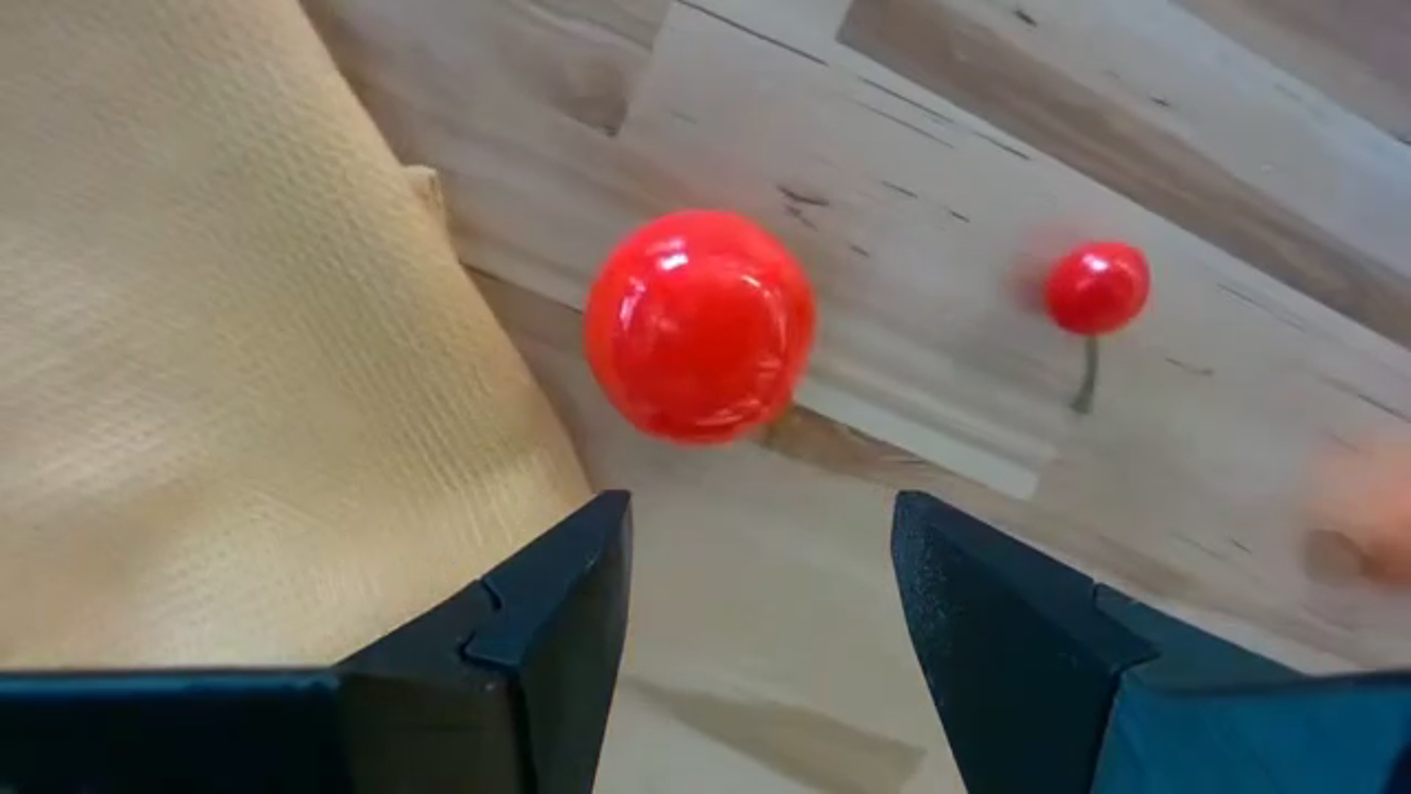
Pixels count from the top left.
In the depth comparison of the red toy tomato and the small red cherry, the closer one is the red toy tomato.
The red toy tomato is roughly 5.0 cm across.
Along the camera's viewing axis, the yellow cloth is 16.9 cm out.
